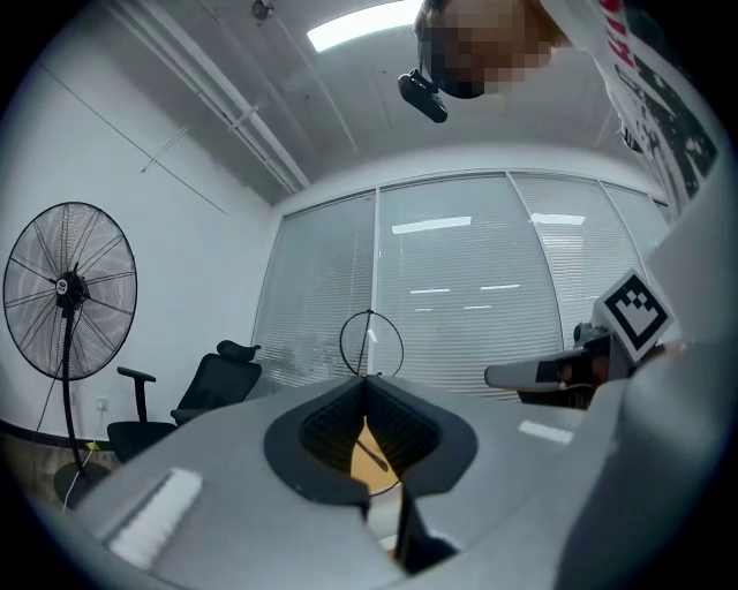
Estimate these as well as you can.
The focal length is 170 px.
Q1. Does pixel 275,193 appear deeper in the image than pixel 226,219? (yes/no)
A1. Yes.

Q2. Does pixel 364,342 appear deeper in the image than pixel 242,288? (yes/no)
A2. No.

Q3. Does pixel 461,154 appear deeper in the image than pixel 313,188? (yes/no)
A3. No.

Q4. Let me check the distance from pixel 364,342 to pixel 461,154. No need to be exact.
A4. 1.8 metres.

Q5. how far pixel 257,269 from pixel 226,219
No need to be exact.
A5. 0.6 metres.

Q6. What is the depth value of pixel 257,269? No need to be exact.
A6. 1.6 metres.

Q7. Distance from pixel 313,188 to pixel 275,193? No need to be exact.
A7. 0.6 metres.

